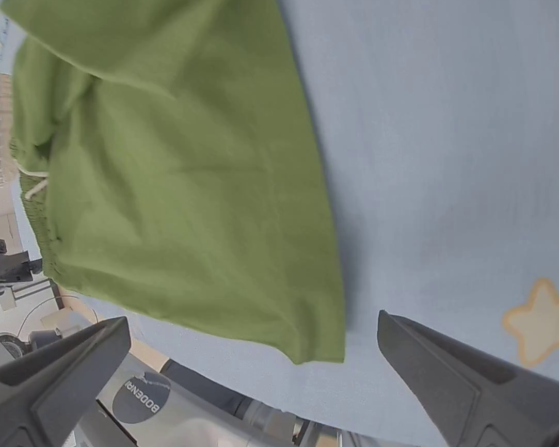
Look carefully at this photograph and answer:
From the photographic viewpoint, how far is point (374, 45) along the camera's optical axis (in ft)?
0.277

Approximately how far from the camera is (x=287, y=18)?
96 millimetres

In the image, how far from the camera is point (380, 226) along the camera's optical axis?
0.105 m

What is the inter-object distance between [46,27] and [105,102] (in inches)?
4.19

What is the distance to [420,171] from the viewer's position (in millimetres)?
92

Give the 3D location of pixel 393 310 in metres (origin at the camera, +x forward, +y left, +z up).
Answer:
(0.112, -0.050, -0.038)

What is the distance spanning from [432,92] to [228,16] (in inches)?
3.89

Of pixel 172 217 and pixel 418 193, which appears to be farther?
pixel 172 217

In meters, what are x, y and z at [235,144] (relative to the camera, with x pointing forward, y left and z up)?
(0.123, 0.021, 0.037)

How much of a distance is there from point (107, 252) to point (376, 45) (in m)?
0.260

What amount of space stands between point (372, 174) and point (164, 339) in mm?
237

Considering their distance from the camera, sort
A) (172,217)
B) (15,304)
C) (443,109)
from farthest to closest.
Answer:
(15,304), (172,217), (443,109)

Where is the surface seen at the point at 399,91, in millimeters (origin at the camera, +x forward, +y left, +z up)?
(86, -44, 46)

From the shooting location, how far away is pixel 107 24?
8.7cm

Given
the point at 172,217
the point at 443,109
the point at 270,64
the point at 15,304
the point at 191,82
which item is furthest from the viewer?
the point at 15,304

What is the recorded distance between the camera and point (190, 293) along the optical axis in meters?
0.177

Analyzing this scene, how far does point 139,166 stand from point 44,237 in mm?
293

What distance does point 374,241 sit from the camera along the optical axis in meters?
0.108

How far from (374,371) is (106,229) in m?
0.240

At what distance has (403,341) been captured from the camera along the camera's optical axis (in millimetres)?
82

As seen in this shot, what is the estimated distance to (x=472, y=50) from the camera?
6.9 centimetres

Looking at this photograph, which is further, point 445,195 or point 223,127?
point 223,127

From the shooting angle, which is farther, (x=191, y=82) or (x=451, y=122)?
(x=191, y=82)
